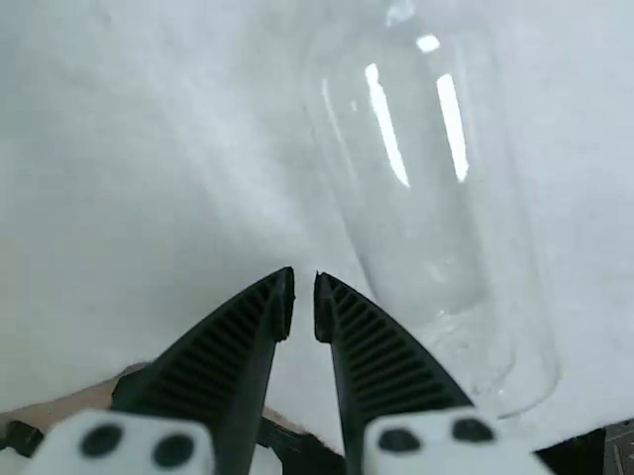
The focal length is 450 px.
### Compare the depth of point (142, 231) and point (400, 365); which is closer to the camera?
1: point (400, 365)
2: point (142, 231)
1

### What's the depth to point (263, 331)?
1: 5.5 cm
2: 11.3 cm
2

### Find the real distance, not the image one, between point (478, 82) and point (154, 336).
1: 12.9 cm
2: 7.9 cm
1

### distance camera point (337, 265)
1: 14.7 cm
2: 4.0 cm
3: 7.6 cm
1

